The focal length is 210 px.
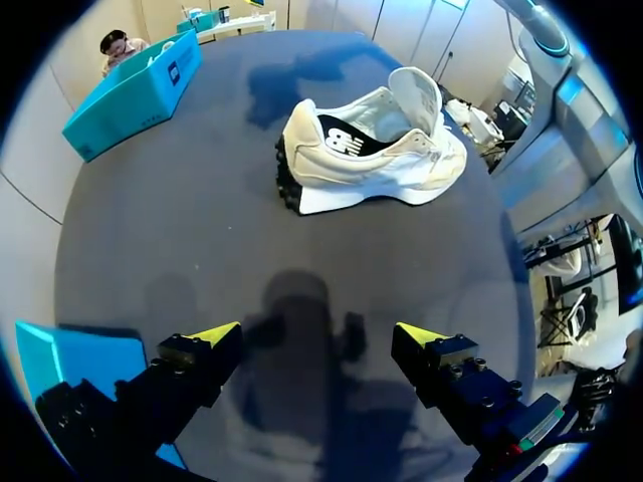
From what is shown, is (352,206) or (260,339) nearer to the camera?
(260,339)

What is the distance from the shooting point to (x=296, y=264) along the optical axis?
231 millimetres

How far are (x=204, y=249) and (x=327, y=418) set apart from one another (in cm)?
24.0

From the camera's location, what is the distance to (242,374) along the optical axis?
0.609 feet

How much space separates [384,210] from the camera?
10.39 inches

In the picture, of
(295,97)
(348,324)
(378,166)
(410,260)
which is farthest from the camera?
(295,97)

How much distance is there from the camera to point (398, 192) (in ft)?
0.824

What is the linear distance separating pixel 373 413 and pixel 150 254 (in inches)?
13.28

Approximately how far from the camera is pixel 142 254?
21.2cm

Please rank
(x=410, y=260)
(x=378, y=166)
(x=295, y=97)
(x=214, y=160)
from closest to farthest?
(x=378, y=166), (x=410, y=260), (x=214, y=160), (x=295, y=97)

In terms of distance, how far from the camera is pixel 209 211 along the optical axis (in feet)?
0.789

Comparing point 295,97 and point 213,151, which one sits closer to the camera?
point 213,151

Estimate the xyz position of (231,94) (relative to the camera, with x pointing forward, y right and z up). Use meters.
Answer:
(0.326, -0.180, 0.309)

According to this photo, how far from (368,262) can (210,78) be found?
0.557 m

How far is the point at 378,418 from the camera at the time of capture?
180mm

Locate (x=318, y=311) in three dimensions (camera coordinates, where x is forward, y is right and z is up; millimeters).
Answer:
(217, -1, -69)

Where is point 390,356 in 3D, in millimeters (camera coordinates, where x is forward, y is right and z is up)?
(206, 79, -125)

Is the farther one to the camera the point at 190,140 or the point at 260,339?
the point at 190,140

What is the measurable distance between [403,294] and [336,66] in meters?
0.546

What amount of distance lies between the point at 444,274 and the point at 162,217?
1.273ft

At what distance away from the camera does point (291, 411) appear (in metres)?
0.177

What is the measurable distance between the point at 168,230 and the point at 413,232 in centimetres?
32.2

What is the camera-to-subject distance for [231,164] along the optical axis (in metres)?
0.266
